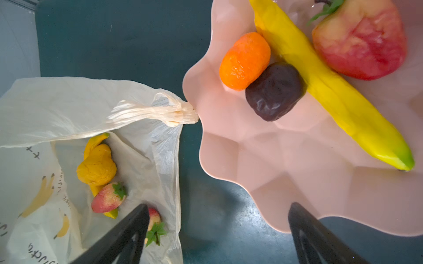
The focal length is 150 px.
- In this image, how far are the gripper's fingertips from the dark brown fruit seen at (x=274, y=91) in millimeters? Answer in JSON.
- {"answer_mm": 120}
